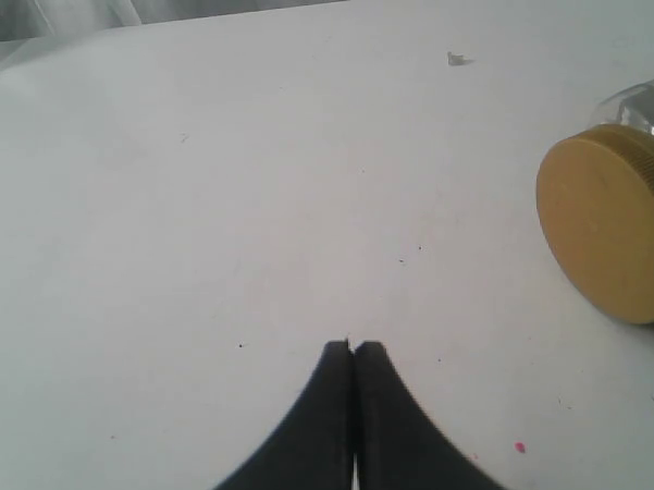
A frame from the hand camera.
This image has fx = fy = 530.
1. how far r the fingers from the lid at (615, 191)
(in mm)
161 millimetres
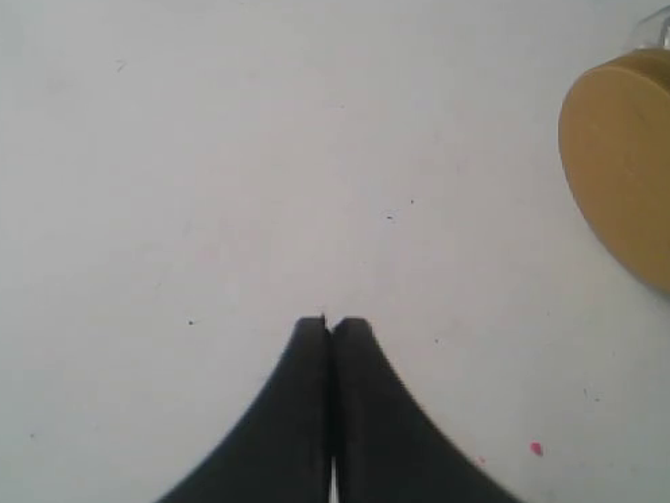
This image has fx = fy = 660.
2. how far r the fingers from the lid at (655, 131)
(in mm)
161 millimetres
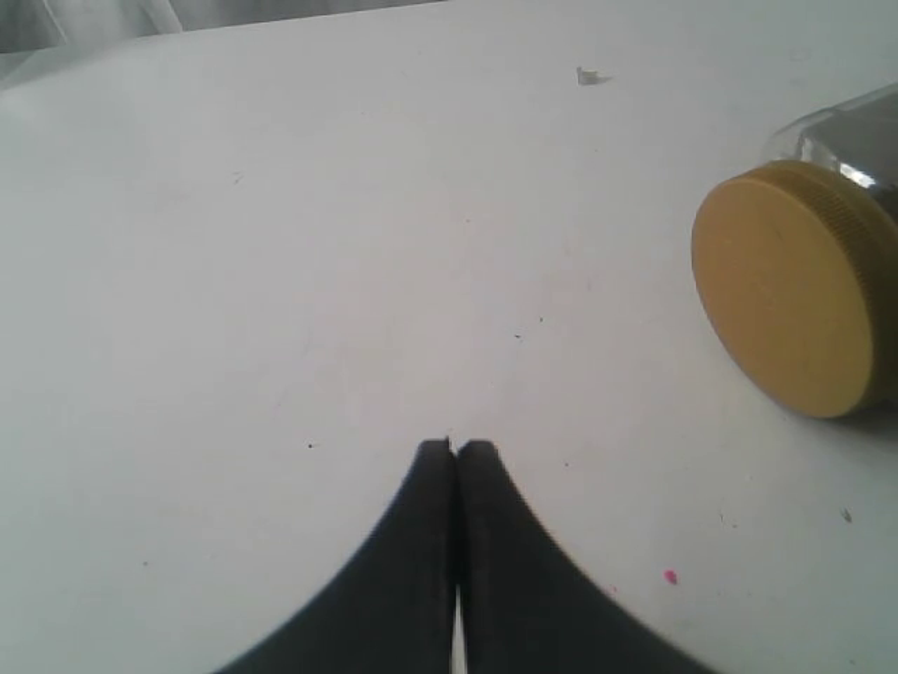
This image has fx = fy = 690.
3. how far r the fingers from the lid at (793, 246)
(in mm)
161 millimetres
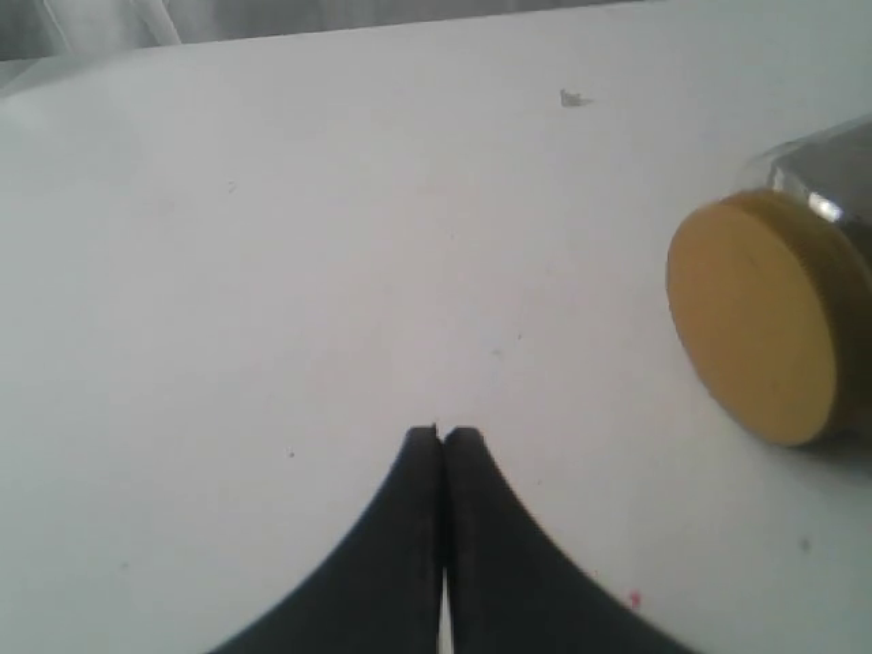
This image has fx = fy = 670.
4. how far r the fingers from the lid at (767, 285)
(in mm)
160 millimetres
